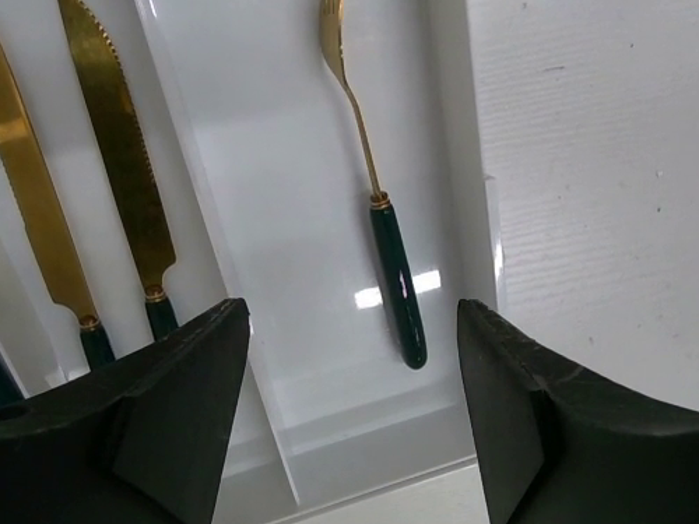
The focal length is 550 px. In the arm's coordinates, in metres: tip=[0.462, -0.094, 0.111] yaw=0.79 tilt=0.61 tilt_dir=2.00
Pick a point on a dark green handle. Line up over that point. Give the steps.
Dark green handle: at (396, 267)
Spot straight below the gripper: (307, 224)
Gap right in the image ≈ 0.037 m
Gap up in the image ≈ -0.020 m
Image right, in the arm's axes = (cos(yaw), sin(yaw)) = (cos(0.79), sin(0.79)) = (0.704, 0.710)
Image up, in the arm's axes = (-sin(yaw), cos(yaw)) = (-0.710, 0.704)
Move = gap right × image right + gap up × image up = 0.037 × (0.704, 0.710) + (-0.020) × (-0.710, 0.704) = (0.040, 0.012) m
New position = tip + move = (0.462, -0.094) + (0.040, 0.012) = (0.502, -0.082) m
Length of the move = √(0.040² + 0.012²) = 0.042 m
Already lined up (within 0.02 m)? 0.042 ≥ 0.02, so no
